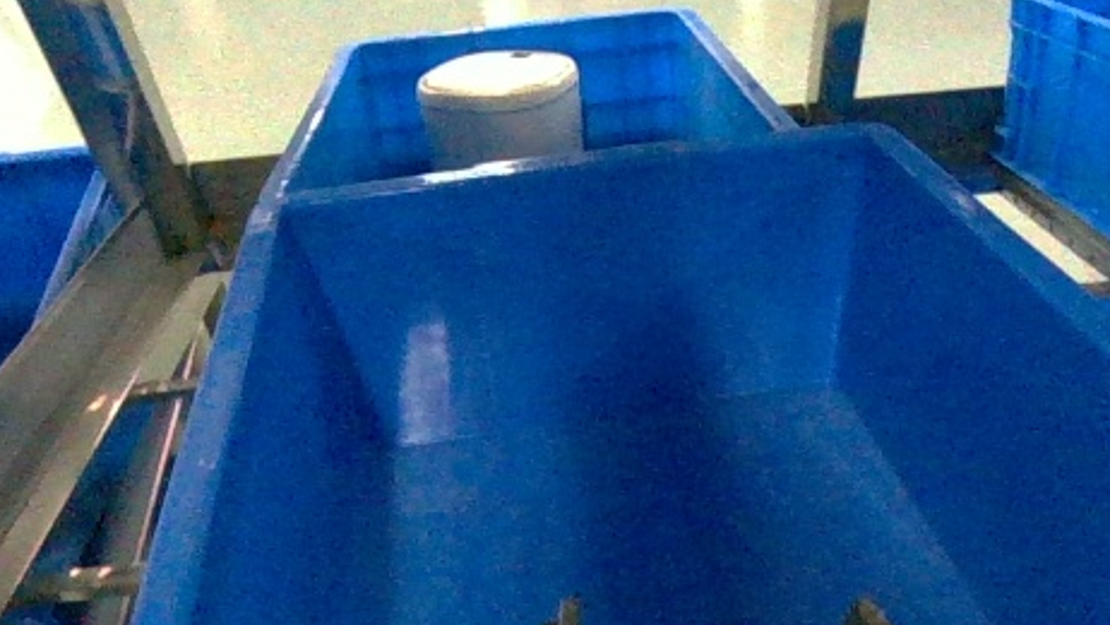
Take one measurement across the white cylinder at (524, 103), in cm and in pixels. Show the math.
True span ≈ 13.8 cm
Edge pixels: (423, 117), (581, 96)
Span in pixels = sqrt((581 - 423)^2 + (117 - 96)^2) = 159 px
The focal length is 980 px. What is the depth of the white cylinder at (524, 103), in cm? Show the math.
Depth = focal length * true span / span in pixels = 980 * 13.8 / 159 = 85.1 cm
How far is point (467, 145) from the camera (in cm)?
84.1
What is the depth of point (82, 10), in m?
0.80
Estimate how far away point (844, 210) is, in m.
0.56
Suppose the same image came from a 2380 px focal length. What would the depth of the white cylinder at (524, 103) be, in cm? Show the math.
Depth = focal length * true span / span in pixels = 2380 * 13.8 / 159 = 206.6 cm
